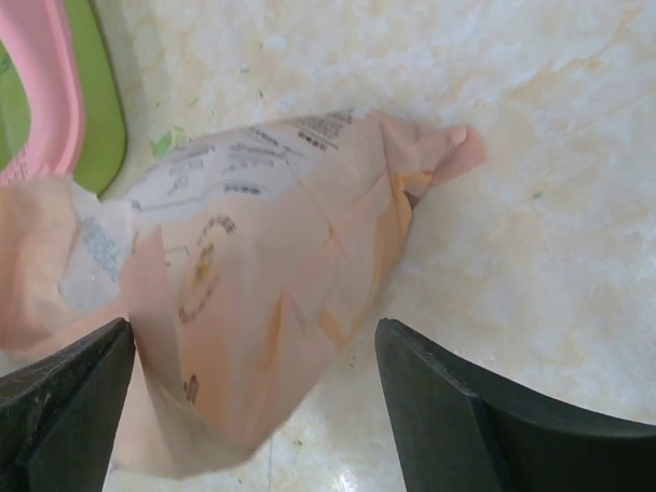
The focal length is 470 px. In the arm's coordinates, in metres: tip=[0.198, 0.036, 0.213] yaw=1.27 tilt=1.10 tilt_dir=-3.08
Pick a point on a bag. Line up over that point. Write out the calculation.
Bag: pixel (240, 254)
Going straight down, the gripper lands at: (434, 321)
Gap right in the picture ≈ -0.019 m
Gap up in the picture ≈ 0.027 m
Picture right, in the arm's axes = (cos(yaw), sin(yaw)) = (cos(1.27), sin(1.27)) = (0.296, 0.955)
Picture up, in the arm's axes = (-sin(yaw), cos(yaw)) = (-0.955, 0.296)
Move = gap right × picture right + gap up × picture up = -0.019 × (0.296, 0.955) + 0.027 × (-0.955, 0.296) = (-0.031, -0.010) m
New position = tip + move = (0.198, 0.036) + (-0.031, -0.010) = (0.167, 0.026) m
Distance to move = √((-0.031)² + (-0.010)²) = 0.033 m
Lined up before the move (within 0.02 m)? 0.033 ≥ 0.02, so no
